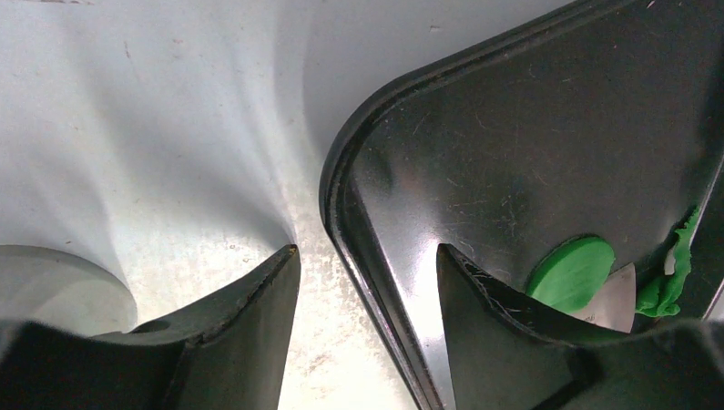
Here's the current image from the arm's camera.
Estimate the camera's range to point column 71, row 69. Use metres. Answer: Approximately 0.10 metres.
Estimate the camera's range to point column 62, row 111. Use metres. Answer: Approximately 0.10 metres.
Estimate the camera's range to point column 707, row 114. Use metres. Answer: Approximately 0.20 metres.
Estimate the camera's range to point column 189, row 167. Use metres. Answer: Approximately 0.12 metres.
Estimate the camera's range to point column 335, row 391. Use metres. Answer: Approximately 0.22 metres.
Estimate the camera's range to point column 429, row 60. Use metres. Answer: Approximately 0.13 metres.
